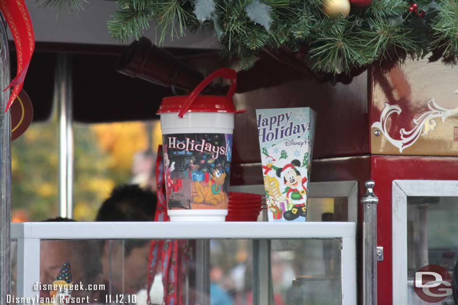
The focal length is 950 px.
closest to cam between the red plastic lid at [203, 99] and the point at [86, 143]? The red plastic lid at [203, 99] is the nearer one.
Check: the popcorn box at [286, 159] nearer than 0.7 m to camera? nope
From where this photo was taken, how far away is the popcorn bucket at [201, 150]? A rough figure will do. The depth is 166 cm.
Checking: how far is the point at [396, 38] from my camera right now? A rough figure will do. 166 cm, roughly.
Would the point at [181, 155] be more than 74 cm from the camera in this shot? yep
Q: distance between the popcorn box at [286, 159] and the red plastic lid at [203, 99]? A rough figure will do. Roughly 18 cm in a straight line.
